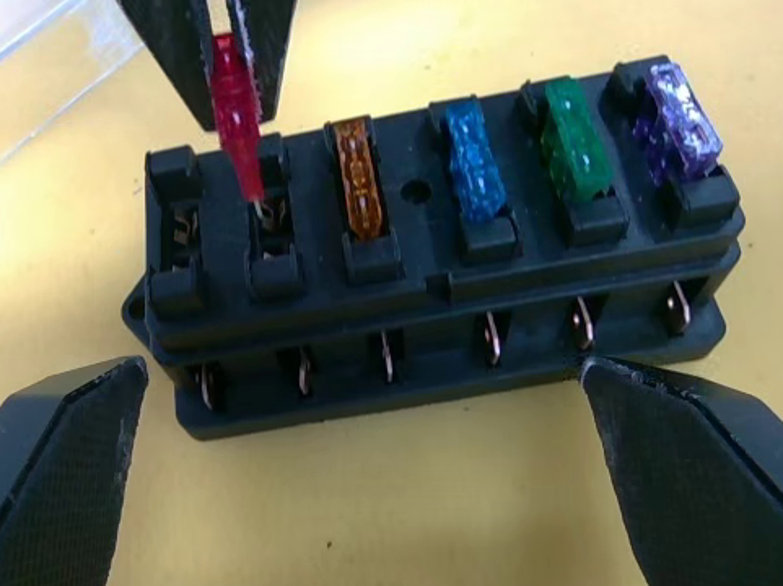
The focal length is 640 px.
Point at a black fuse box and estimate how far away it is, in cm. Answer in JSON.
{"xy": [300, 321], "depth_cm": 10.1}
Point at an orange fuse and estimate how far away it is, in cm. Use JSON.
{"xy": [352, 132], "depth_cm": 10.6}
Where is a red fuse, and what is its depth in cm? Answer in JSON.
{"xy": [235, 104], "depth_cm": 8.7}
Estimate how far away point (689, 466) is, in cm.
7.4
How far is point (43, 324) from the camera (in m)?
0.14
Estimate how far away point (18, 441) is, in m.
0.07
